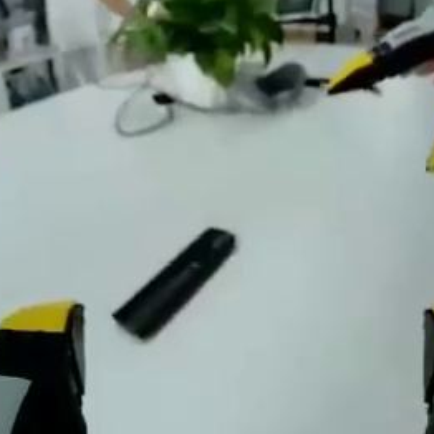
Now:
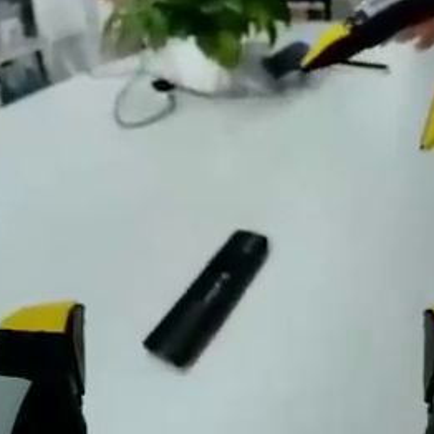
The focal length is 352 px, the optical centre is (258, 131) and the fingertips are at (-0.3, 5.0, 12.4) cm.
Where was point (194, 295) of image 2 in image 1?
[164, 279]
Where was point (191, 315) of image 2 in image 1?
[159, 295]
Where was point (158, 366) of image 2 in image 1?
[125, 338]
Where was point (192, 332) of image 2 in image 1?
[159, 310]
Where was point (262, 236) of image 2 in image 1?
[231, 234]
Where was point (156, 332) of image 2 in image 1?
[126, 307]
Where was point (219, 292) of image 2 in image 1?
[187, 278]
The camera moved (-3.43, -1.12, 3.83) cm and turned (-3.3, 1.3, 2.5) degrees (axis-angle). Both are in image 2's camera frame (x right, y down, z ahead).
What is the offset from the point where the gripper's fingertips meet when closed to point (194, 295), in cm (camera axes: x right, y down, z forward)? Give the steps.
Same point in image 1: (164, 279)
Lens distortion: large, but it mostly cancels out here
Corrected for the turn = (164, 279) rotated by (3.3, -1.3, -2.5) degrees = (164, 261)
Disparity in y = 261 - 295 = -34 px
Pixels from centre = 261 - 131 = 130 px
Depth = (focal length * move down - pixels from centre * move ahead) / disparity = (352 * (-1.12) - 130 * 3.83) / (-34) = (-394.24 - 497.9) / (-34) = -892.14 / (-34) = 26.2 cm
Right of the camera ~ -5.2 cm
Down from the camera ~ 13.3 cm
Offset = (right, down, depth) - fingertips = (-5.2, 13.3, 26.2) - (-0.3, 5.0, 12.4) = (-4.9, 8.3, 13.8) cm
Between the fingers? no
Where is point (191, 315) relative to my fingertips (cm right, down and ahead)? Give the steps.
Same point in image 1: (159, 295)
Lens distortion: large, but it mostly cancels out here
Corrected for the turn = (159, 295) rotated by (3.3, -1.3, -2.5) degrees = (160, 276)
Disparity in y = 276 - 315 = -39 px
Pixels from centre = 276 - 131 = 145 px
Depth = (focal length * move down - pixels from centre * move ahead) / disparity = (352 * (-1.12) - 145 * 3.83) / (-39) = (-394.24 - 555.35) / (-39) = -949.59 / (-39) = 24.3 cm
Right of the camera ~ -5.2 cm
Down from the camera ~ 14.2 cm
Offset = (right, down, depth) - fingertips = (-5.2, 14.2, 24.3) - (-0.3, 5.0, 12.4) = (-4.9, 9.2, 11.9) cm
Between the fingers? no
